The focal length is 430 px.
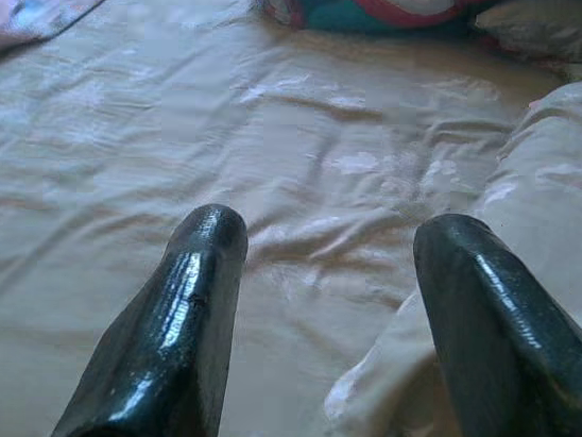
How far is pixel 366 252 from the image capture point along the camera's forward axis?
48.4 centimetres

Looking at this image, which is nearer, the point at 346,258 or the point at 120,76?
the point at 346,258

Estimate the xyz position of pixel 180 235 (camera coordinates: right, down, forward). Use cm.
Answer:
(-2.3, 0.4, 9.0)

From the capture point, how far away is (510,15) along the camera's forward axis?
75.7cm

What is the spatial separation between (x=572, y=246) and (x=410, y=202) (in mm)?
216

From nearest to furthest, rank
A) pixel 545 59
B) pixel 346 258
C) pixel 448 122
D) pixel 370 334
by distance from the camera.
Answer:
pixel 370 334 → pixel 346 258 → pixel 448 122 → pixel 545 59

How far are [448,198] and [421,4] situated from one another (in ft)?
1.468

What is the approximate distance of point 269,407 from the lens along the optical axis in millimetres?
353

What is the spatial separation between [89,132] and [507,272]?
2.063 feet

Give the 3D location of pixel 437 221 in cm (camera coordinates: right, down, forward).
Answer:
(3.4, 0.1, 9.8)

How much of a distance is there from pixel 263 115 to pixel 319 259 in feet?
0.962

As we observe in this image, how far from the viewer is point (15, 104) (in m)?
0.629

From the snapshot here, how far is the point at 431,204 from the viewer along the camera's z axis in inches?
22.03

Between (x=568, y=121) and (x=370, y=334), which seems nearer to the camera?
(x=370, y=334)

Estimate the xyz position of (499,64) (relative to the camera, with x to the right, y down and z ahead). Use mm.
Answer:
(415, -306, 831)

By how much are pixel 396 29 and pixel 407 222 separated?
534 mm

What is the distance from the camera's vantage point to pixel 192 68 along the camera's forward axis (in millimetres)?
748

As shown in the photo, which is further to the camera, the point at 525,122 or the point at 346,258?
the point at 525,122

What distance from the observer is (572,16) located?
0.740 metres

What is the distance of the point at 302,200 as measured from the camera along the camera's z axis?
536 millimetres

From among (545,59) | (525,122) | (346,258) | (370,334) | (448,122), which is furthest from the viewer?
(545,59)

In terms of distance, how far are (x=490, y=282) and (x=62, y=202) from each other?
52.1 cm

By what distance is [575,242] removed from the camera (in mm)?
366
